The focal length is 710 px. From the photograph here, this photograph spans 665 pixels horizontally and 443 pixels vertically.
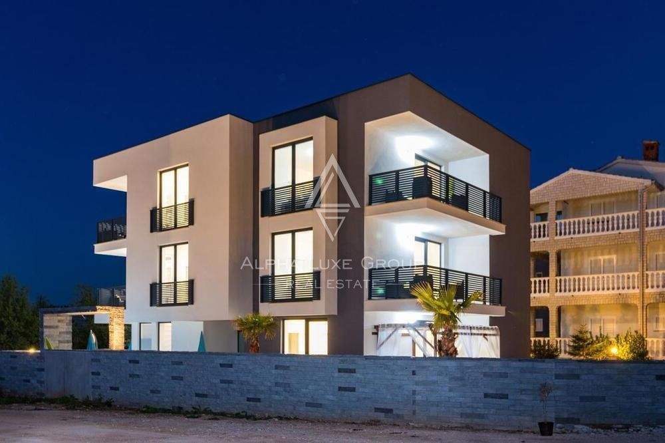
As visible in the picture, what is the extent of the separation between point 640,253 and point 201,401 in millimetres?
22807

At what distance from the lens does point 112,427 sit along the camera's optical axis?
50.2 ft

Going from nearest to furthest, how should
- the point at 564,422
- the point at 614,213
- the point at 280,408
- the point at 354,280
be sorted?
1. the point at 564,422
2. the point at 280,408
3. the point at 354,280
4. the point at 614,213

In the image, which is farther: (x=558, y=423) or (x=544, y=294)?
(x=544, y=294)

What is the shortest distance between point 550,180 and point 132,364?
2441 centimetres

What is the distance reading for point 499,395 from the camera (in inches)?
547

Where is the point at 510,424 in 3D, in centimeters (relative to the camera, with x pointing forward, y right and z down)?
(1372, 344, 391)

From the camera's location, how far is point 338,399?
15641 mm

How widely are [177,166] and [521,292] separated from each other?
1437 centimetres

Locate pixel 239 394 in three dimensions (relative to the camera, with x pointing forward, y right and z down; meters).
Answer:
(17.25, -2.27, 4.19)

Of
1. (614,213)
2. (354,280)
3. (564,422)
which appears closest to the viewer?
(564,422)

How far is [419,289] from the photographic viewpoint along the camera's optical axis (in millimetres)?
20984

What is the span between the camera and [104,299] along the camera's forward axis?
31.3 m

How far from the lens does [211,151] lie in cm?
2506

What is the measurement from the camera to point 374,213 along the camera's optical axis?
72.7ft

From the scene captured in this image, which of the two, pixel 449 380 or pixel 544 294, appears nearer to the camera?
pixel 449 380

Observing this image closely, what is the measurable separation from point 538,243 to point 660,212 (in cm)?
607

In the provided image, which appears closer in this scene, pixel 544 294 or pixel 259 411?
pixel 259 411

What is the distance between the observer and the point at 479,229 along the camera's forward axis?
25219 mm

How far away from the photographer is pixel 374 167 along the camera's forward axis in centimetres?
2272

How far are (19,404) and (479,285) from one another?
15.4 m

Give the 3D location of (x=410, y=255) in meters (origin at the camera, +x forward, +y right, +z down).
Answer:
(24.09, 2.65, 1.14)

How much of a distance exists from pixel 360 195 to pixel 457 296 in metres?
4.76
